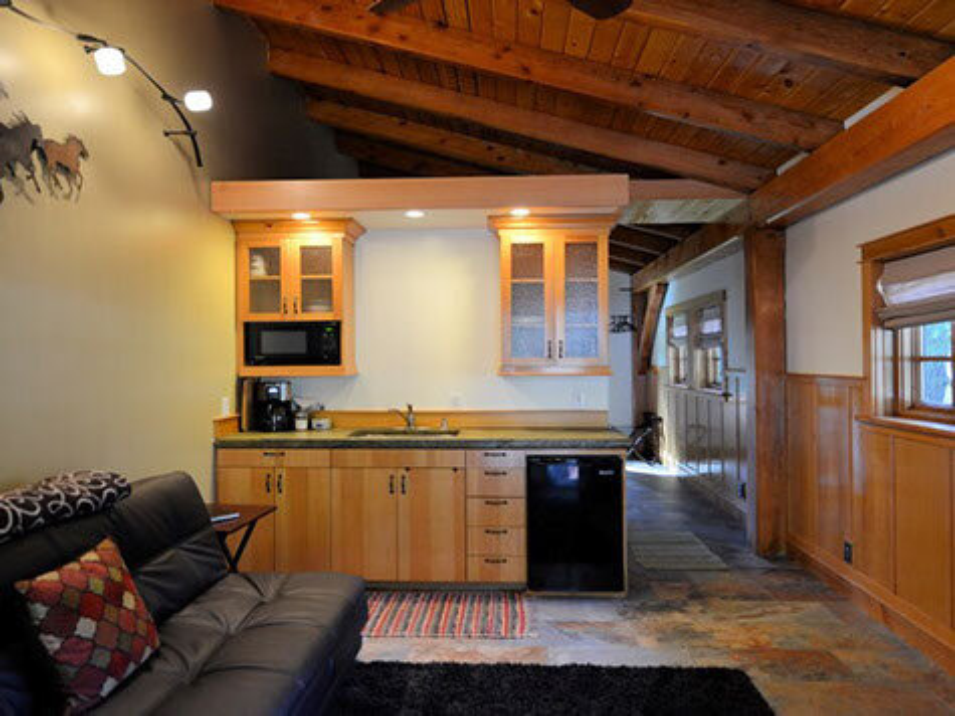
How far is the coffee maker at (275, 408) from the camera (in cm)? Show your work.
Edges: (273, 380), (273, 432)
True span ≈ 35.0 cm
Apparent span = 432 − 380 = 52 px
Focal length ≈ 560 px
Depth = focal length × true span / apparent span = 560 × 35.0 / 52 = 376.9 cm
